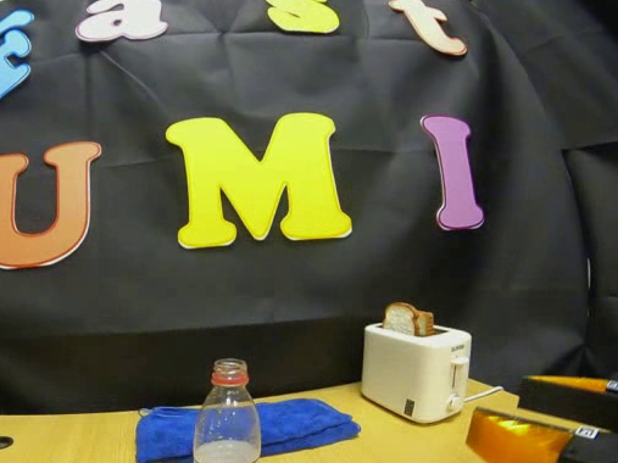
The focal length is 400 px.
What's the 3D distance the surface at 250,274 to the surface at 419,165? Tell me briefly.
That's roughly 47.2 centimetres.

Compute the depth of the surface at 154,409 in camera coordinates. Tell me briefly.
It's 54.1 centimetres away.

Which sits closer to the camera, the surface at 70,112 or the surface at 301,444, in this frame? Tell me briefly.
Should be the surface at 301,444.

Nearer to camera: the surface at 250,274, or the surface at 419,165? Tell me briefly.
Looks like the surface at 250,274.

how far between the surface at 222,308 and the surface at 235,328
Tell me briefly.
roughly 4.6 centimetres

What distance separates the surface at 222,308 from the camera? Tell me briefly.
Somewhere near 64.5 centimetres.

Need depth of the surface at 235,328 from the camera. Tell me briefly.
It's roughly 64.7 centimetres from the lens.

